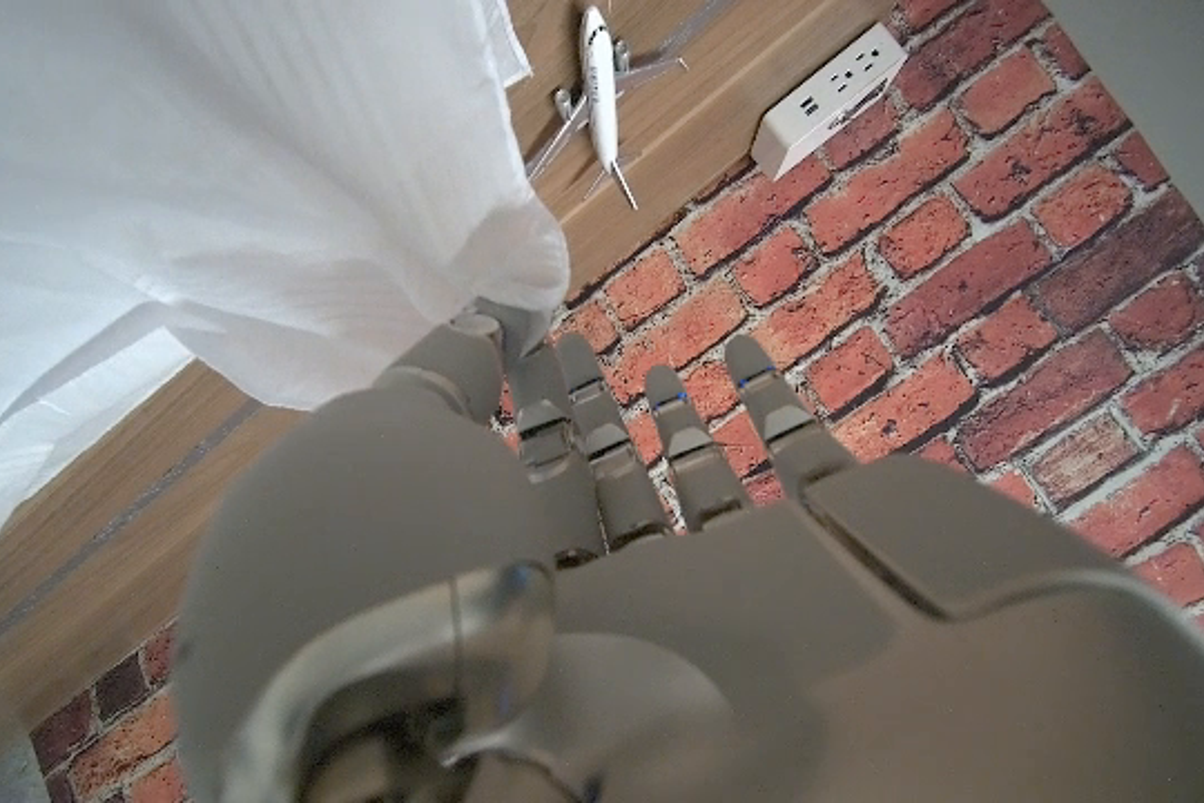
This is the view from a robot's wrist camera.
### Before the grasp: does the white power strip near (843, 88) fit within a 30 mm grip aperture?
no

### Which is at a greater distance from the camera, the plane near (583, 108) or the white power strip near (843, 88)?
white power strip

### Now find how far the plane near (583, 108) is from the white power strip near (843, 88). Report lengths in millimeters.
358

